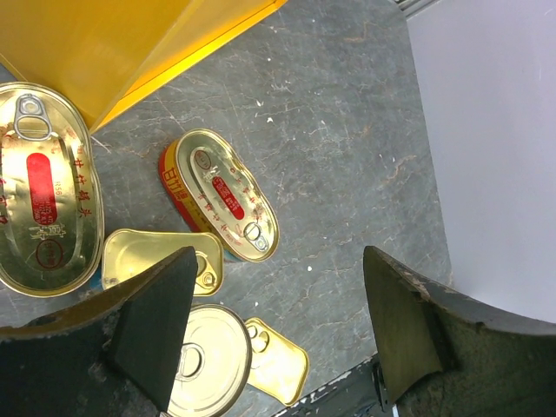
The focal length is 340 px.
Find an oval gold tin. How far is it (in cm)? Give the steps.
Position in the image: (50, 203)
Opposite edges: (52, 91), (52, 295)
Size in the image = 295 - 91 = 204 px
Physical size ≈ 14.3 cm
Distance = focal length · physical size / size in the image = 340 · 14.3 / 204 = 23.8 cm
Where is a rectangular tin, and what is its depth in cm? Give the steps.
Position in the image: (279, 373)
Opposite edges: (253, 386), (286, 339)
Size in the image = √((286 - 253)² + (386 - 339)²) = 57 px
Physical size ≈ 5.4 cm
Distance = focal length · physical size / size in the image = 340 · 5.4 / 57 = 32.2 cm
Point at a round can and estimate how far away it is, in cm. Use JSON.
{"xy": [215, 360], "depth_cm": 22.7}
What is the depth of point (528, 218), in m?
0.695
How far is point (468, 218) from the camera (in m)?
0.777
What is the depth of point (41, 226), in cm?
22.7
